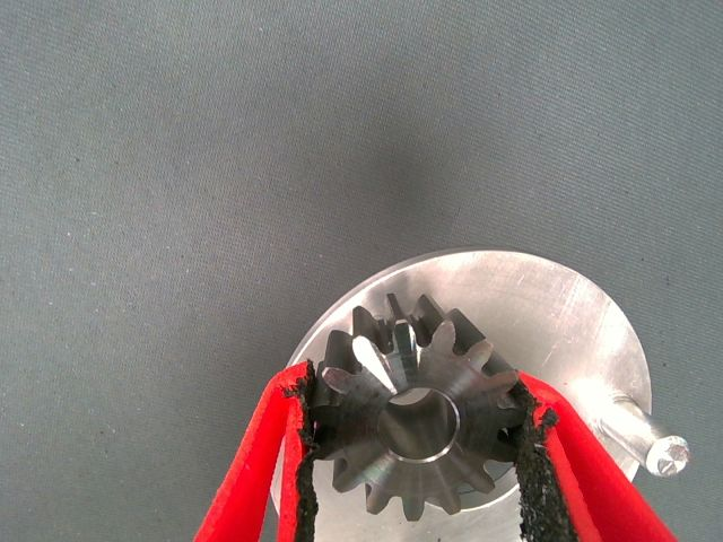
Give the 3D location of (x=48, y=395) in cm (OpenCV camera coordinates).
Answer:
(-9.5, 3.6, 12.9)

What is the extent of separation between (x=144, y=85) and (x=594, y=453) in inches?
5.21

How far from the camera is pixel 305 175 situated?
12.6 cm

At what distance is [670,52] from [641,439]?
4.64 inches

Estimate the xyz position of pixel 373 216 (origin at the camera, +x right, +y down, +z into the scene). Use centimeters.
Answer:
(0.1, -1.8, 13.2)

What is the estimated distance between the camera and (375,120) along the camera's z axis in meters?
0.126

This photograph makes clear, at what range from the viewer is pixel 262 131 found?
0.122m

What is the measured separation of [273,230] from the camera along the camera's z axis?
0.129 metres

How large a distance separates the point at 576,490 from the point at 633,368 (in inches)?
3.76

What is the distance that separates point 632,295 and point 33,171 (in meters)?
0.186

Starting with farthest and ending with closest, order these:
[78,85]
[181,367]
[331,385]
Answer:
[181,367], [78,85], [331,385]

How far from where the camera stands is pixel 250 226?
0.127 meters

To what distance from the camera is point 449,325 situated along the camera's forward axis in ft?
0.279

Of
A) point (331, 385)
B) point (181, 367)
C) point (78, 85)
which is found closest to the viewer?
point (331, 385)

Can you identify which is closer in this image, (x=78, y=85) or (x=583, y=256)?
(x=78, y=85)

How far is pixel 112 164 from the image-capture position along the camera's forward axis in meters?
0.118

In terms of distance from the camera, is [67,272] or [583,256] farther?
[583,256]

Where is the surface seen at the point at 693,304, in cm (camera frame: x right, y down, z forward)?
(11.5, 1.0, 15.4)

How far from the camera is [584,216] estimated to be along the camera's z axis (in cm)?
14.2

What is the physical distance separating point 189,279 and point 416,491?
0.280 ft

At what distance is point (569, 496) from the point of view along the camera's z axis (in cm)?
6.6

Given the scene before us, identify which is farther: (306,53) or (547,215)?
(547,215)
